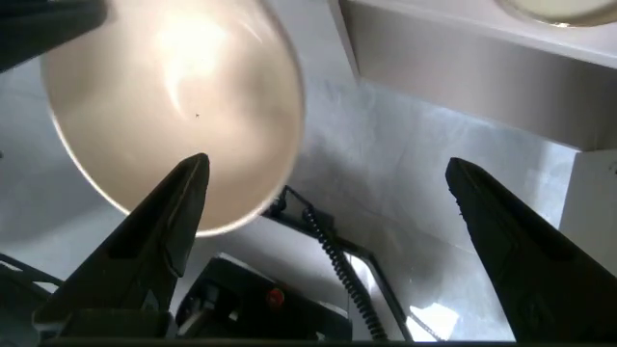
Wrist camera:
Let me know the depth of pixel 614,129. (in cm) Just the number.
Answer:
46.9
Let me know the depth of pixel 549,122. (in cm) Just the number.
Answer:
51.5
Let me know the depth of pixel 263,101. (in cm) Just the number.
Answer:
21.4
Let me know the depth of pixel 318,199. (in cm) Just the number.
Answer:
72.7
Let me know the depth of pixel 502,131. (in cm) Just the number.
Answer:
64.3
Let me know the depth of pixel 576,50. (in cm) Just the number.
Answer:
26.4
